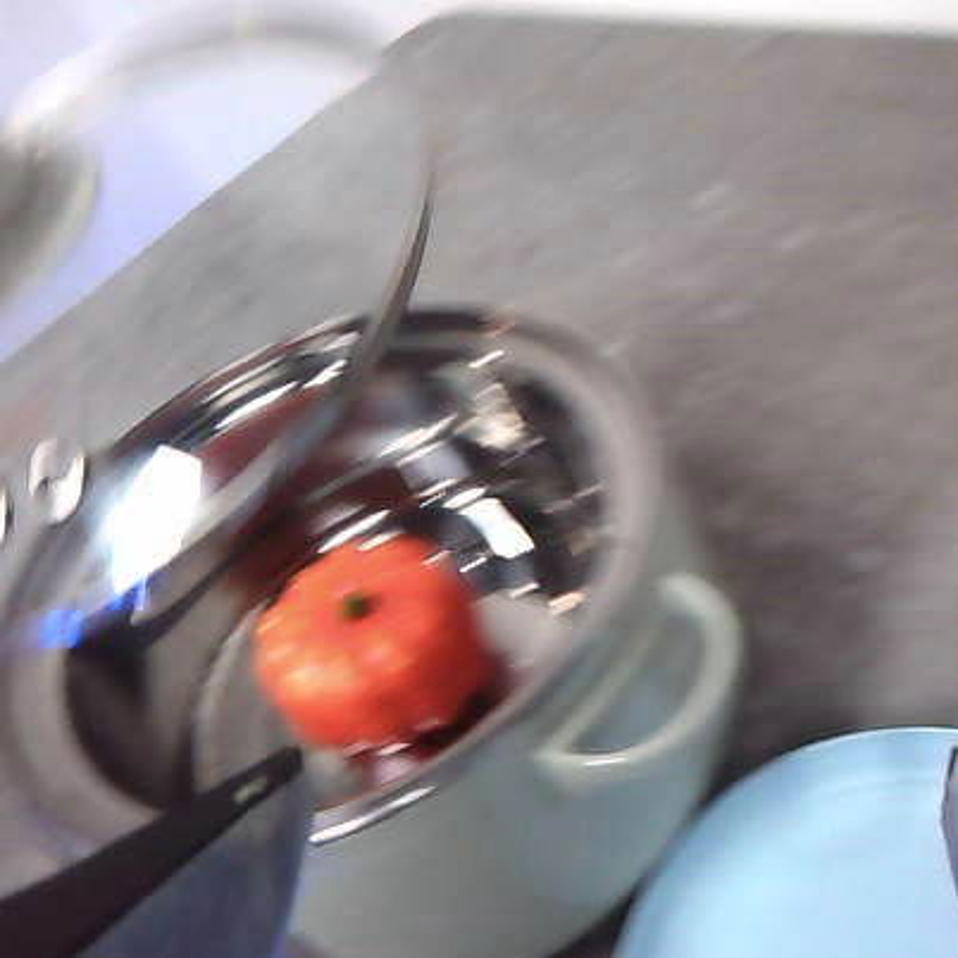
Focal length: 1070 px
- Set the gripper width for the small orange pumpkin at 375,639: how wide is it? Reply in plain English.
- I'd put it at 79 millimetres.
- How far away does the small orange pumpkin at 375,639 sit from the point where this was shot? Reply in plain English.
- Estimated at 363 millimetres.
